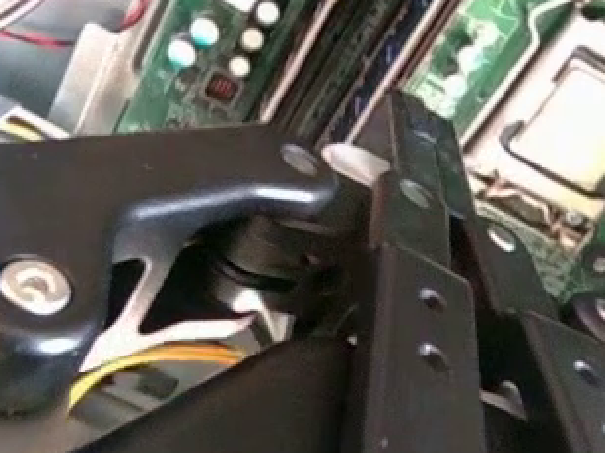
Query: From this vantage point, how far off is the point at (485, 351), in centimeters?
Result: 11 cm
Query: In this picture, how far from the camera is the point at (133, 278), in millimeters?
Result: 101 mm
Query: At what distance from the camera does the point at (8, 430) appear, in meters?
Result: 0.07 m
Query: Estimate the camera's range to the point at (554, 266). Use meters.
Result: 0.25 m
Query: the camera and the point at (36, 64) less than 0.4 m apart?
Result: Yes
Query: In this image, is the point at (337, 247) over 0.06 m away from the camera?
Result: Yes
